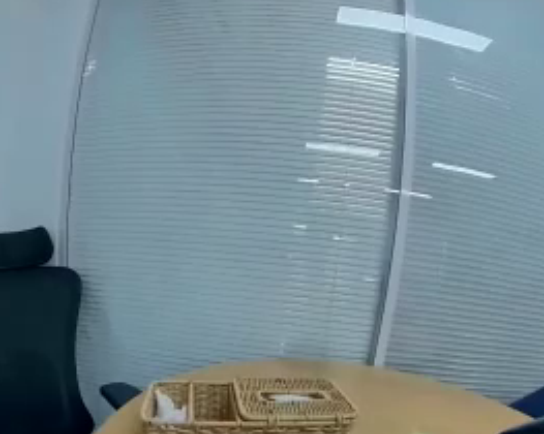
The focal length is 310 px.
distance camera the spot at pixel (346, 114)
Measure in m.
Answer:
0.944 m
Depth to the spot at pixel (96, 342), please. Measure in m.
Answer:
0.886 m
What's the range from the camera to the spot at pixel (439, 329) (m)?
Answer:
0.857 m
What's the depth of the spot at pixel (290, 352) in this frame (m)?
Answer:
0.868 m
